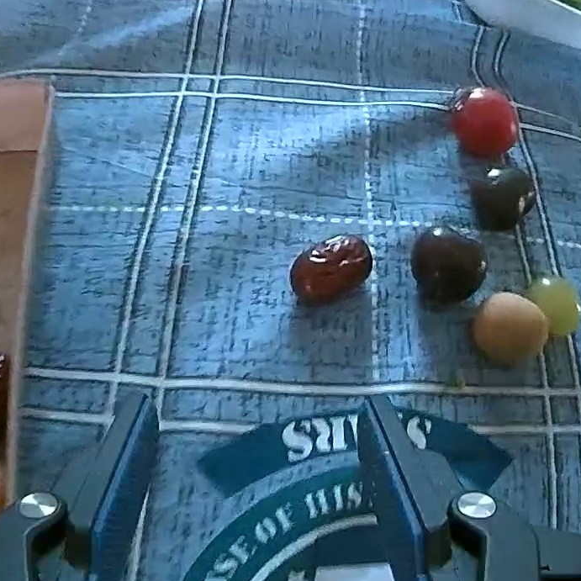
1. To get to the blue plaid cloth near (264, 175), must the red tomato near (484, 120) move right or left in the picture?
Left.
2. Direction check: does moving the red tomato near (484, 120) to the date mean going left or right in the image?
Left.
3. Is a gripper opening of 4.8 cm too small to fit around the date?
No.
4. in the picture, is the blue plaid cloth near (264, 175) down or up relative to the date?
Up.
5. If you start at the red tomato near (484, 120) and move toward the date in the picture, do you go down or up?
Down.
